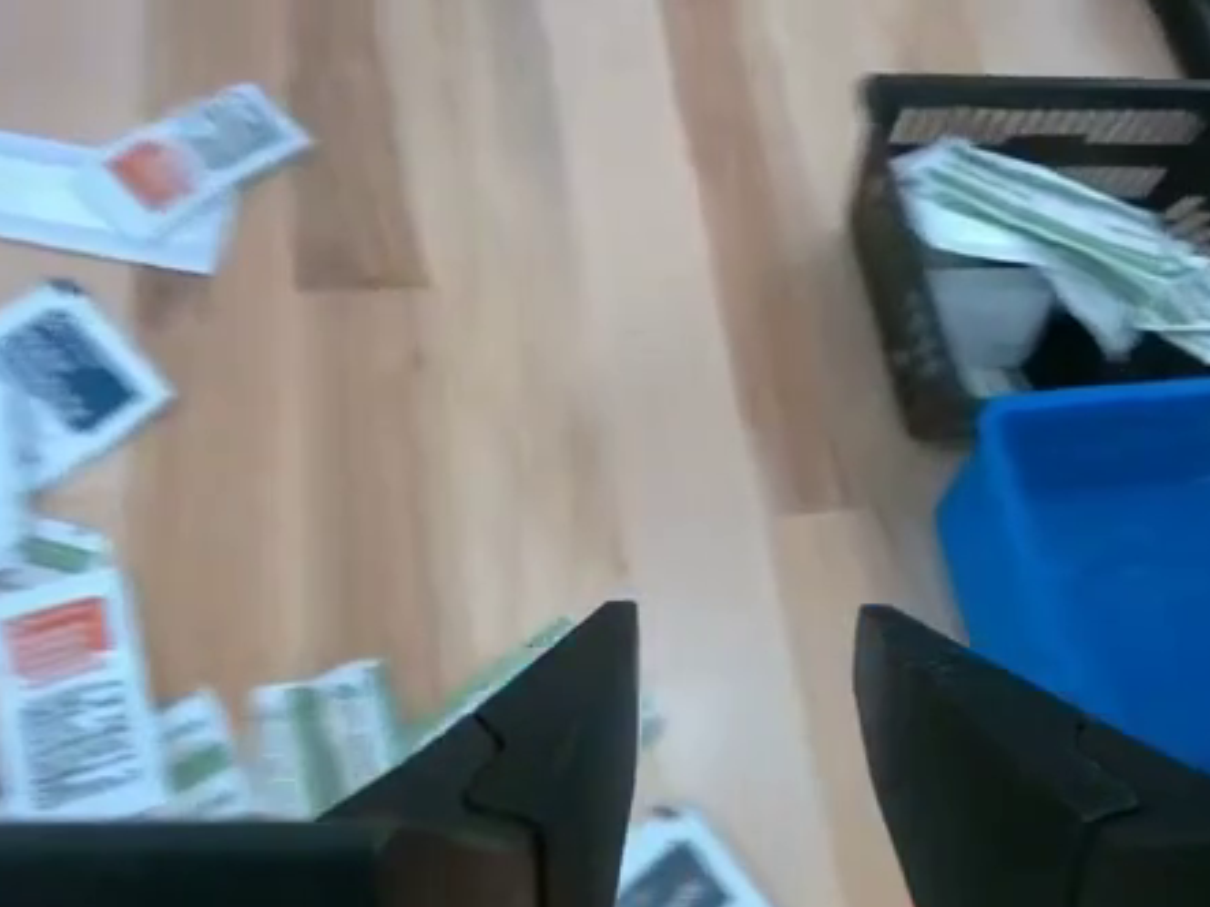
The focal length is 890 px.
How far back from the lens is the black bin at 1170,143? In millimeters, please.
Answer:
310 mm
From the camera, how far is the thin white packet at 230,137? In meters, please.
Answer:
0.28 m
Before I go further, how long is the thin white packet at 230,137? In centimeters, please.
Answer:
6 cm
